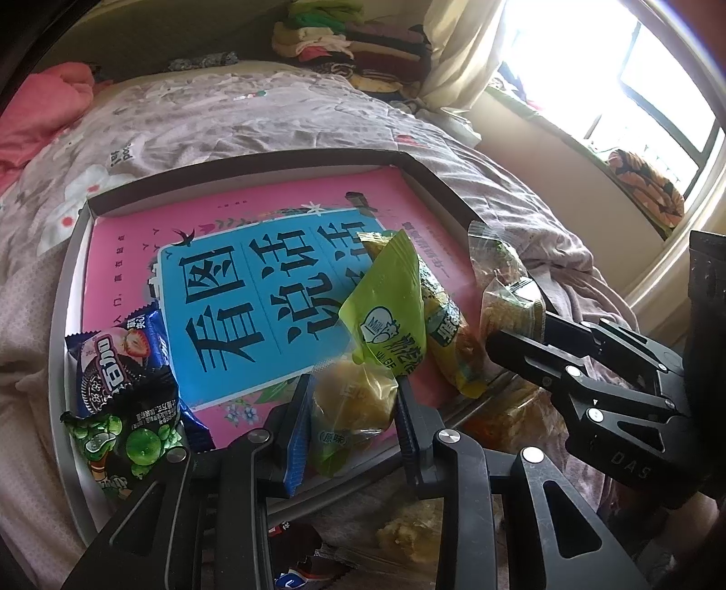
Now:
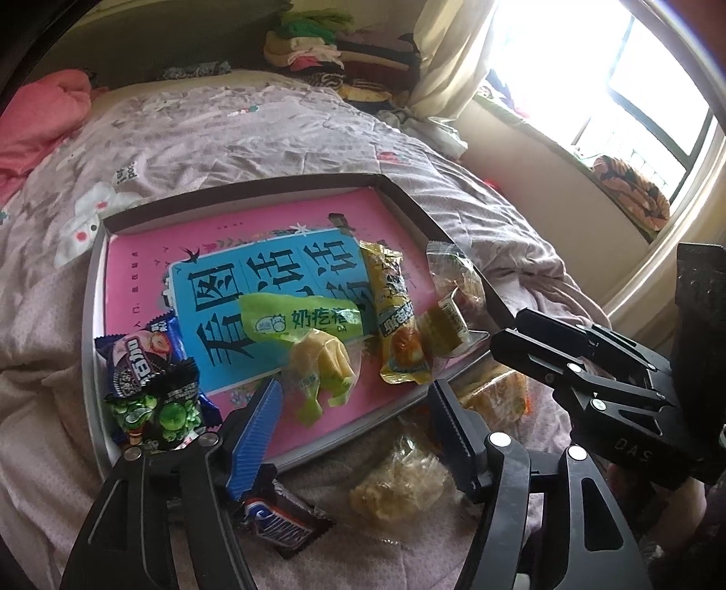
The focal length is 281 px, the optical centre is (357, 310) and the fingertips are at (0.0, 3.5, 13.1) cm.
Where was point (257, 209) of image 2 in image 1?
[262, 187]
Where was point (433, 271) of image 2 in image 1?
[474, 257]
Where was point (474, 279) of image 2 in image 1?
[520, 269]
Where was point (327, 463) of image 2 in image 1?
[354, 498]
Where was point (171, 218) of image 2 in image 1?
[163, 197]
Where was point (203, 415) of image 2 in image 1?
[188, 439]
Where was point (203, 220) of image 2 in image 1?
[201, 199]
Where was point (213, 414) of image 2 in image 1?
[202, 436]
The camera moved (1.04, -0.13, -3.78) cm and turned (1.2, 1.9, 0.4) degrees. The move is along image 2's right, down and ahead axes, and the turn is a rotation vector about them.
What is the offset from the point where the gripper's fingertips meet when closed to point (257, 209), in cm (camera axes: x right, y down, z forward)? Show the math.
Same point in image 1: (262, 187)
Lens distortion: too large to triangulate
Estimated depth ≈ 24.7 cm
Right of the camera ≈ -9.7 cm
Down from the camera ≈ -9.8 cm
From the fingertips = (right, down, depth) − fingertips = (-9.7, -9.8, 24.7) − (0.0, 3.5, 13.1) = (-9.7, -13.3, 11.6) cm
Between the fingers? no
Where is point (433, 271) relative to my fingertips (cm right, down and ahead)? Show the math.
Same point in image 1: (474, 257)
Lens distortion: too large to triangulate
Estimated depth ≈ 22.1 cm
Right of the camera ≈ 6.2 cm
Down from the camera ≈ -3.2 cm
From the fingertips = (right, down, depth) − fingertips = (6.2, -3.2, 22.1) − (0.0, 3.5, 13.1) = (6.2, -6.7, 9.0) cm
Between the fingers? no
